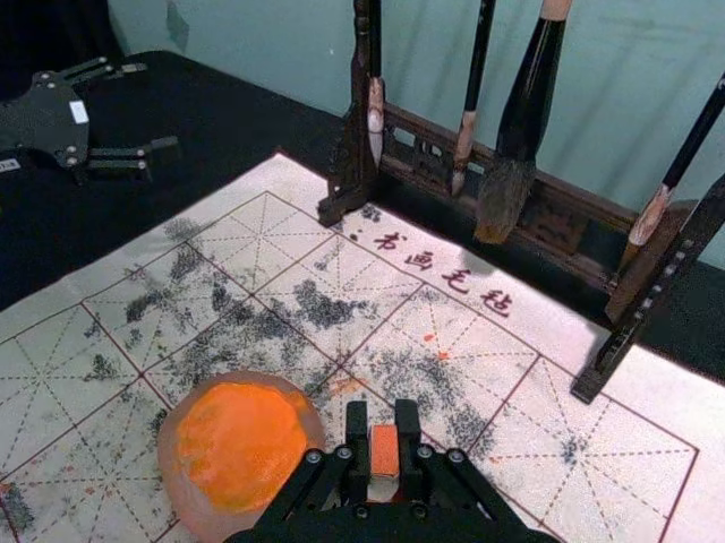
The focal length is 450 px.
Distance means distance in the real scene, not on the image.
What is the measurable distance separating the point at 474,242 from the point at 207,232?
0.242 meters

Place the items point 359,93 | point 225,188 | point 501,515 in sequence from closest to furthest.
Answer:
point 501,515, point 359,93, point 225,188

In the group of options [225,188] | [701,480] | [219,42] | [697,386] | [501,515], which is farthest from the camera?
[219,42]

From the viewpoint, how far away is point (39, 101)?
30.1 centimetres

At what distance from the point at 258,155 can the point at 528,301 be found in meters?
0.327

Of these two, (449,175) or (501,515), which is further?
(449,175)

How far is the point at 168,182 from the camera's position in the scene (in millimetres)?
471

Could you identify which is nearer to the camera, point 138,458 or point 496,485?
point 496,485

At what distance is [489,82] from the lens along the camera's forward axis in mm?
396

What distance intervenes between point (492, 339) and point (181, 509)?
8.72 inches

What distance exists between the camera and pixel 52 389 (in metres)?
0.307

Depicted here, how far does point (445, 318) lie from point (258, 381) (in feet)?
0.464

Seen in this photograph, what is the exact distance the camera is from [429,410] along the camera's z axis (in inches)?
11.26

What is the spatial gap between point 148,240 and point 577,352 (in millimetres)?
370

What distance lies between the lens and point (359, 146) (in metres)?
0.382

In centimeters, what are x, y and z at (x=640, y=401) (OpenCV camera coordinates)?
(18.0, 8.3, 28.3)

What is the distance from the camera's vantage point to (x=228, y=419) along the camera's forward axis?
272 mm

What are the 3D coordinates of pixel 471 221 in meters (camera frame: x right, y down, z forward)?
(0.102, -0.046, 0.405)

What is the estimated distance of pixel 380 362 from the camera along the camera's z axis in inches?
12.25

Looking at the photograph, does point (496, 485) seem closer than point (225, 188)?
Yes

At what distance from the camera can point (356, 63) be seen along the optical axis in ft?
1.096

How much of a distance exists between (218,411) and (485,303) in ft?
0.670

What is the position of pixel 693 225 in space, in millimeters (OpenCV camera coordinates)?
(168, -23, 223)
